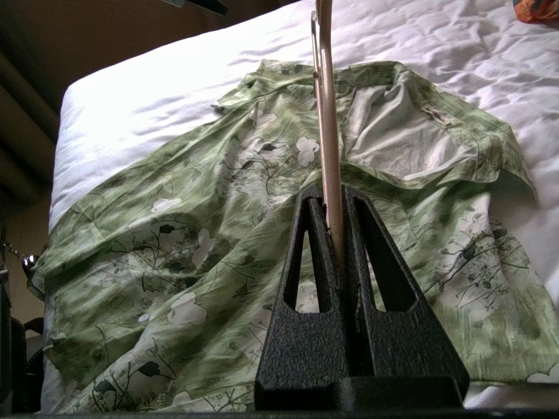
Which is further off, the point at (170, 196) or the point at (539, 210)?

The point at (170, 196) is further away.

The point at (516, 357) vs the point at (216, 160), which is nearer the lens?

The point at (516, 357) is closer.

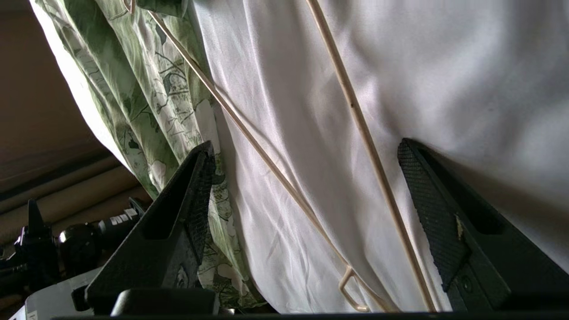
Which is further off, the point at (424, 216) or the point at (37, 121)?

The point at (37, 121) is further away.

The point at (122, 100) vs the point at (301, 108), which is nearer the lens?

The point at (301, 108) is closer.

